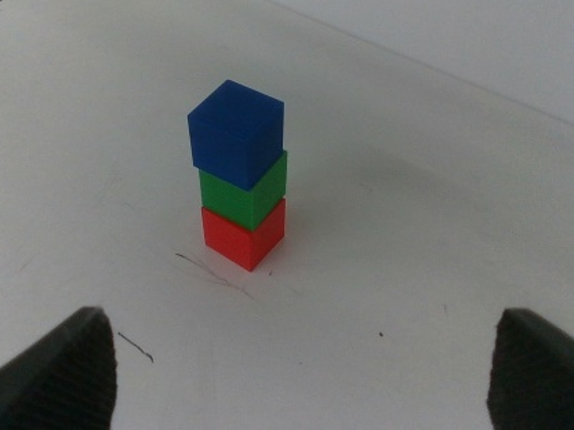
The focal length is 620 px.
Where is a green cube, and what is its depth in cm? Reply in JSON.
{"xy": [243, 206], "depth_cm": 47.4}
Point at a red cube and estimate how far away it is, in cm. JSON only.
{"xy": [243, 246], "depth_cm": 51.1}
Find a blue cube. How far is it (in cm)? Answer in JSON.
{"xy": [235, 121], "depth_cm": 43.1}
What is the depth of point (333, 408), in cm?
44.8
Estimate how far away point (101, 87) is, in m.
0.696
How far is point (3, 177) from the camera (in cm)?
60.1
